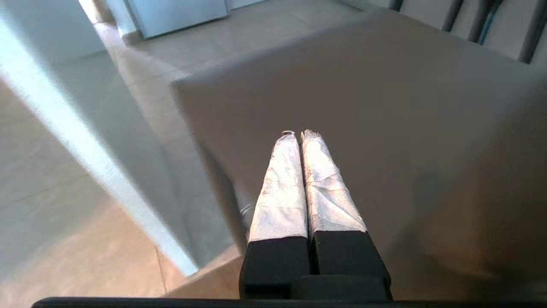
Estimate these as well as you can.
Report the depth value at pixel (116, 278). A rough figure will do.
Answer: 823 millimeters or so.
what depth is pixel (186, 182) at
A rough figure will do.
Answer: The camera is 1079 millimeters from pixel (186, 182).
Straight-line distance, pixel (39, 60) to pixel (117, 255)? A rough figure will do.
Answer: Looks like 728 millimeters.
Is pixel (117, 255) farther from the camera than pixel (57, 72), or is it the other way around?
Answer: My answer is pixel (117, 255).
